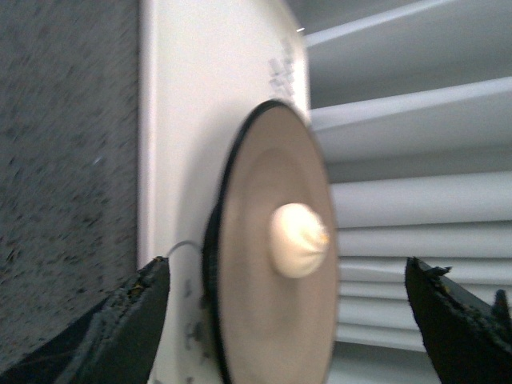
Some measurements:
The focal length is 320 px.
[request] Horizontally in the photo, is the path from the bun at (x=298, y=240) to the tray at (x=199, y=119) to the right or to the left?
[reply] left
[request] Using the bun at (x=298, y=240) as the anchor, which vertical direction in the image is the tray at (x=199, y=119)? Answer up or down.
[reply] up
